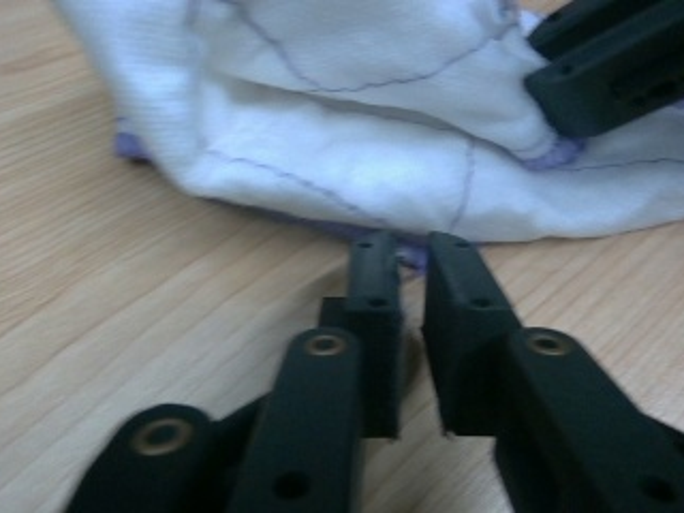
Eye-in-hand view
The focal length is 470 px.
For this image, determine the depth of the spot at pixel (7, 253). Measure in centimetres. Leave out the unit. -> 12.5
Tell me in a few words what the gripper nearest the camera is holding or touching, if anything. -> Possibly the edge of a white cloth
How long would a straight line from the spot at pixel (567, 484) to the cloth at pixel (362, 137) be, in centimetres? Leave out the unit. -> 8.6
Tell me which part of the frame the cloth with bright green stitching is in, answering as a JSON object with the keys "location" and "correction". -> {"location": "top", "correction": "The stitching on the cloth is purple, not bright green."}
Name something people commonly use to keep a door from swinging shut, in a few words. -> A rubber doorstop
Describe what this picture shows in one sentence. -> A black gripper reaches toward the edge of a white cloth with purple stitching on a light wood-grain surface, while another black gripper-like part is over the cloth at the upper right.
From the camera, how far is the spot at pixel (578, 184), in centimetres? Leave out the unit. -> 12.2
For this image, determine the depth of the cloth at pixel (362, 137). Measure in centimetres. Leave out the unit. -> 11.2
